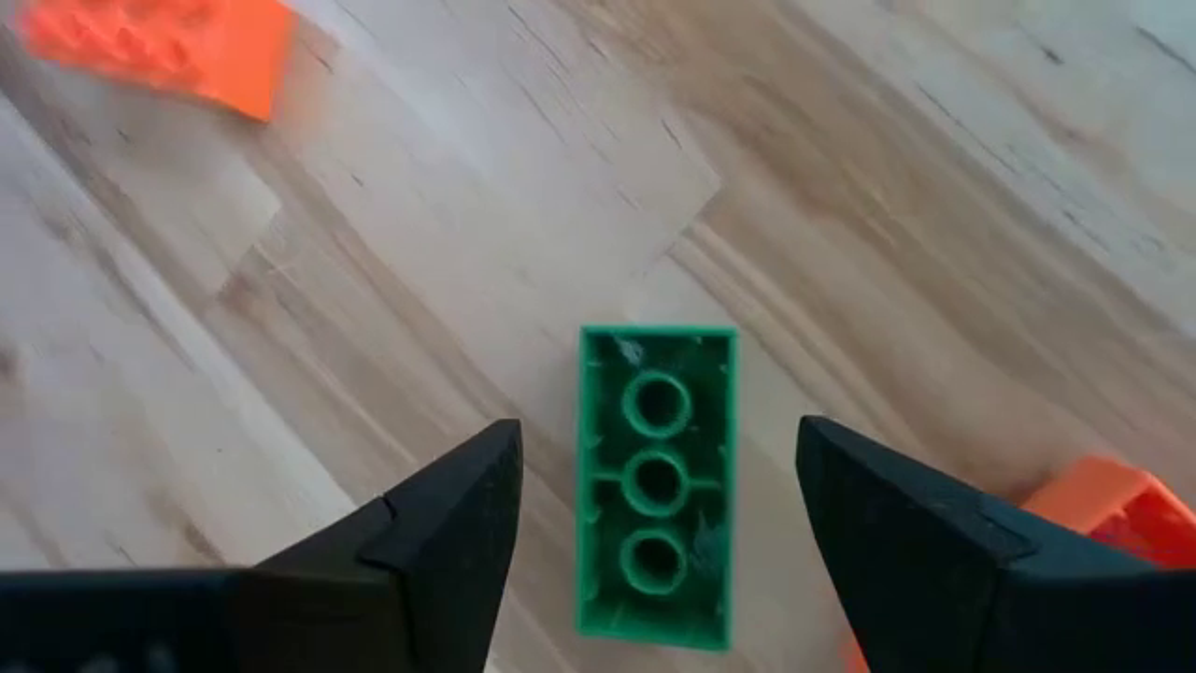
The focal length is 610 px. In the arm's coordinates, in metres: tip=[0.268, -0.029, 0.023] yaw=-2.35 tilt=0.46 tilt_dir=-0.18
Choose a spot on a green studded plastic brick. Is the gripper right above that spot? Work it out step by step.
Green studded plastic brick: at (653, 481)
Going straight down, the gripper lands at: (683, 429)
Offset right in the image ≈ -0.006 m
Offset up in the image ≈ -0.011 m
Image right, in the arm's axes = (cos(yaw), sin(yaw)) = (cos(-2.35), sin(-2.35)) = (-0.703, -0.711)
Image up, in the arm's axes = (-sin(yaw), cos(yaw)) = (0.711, -0.703)
Move = offset right · image right + offset up · image up = -0.006 · (-0.703, -0.711) + (-0.011) · (0.711, -0.703) = (-0.004, 0.012) m
New position = tip + move = (0.268, -0.029) + (-0.004, 0.012) = (0.264, -0.017) m
Distance to move = √((-0.004)² + 0.012²) = 0.013 m
Lined up (within 0.02 m)? 0.013 < 0.02, so yes
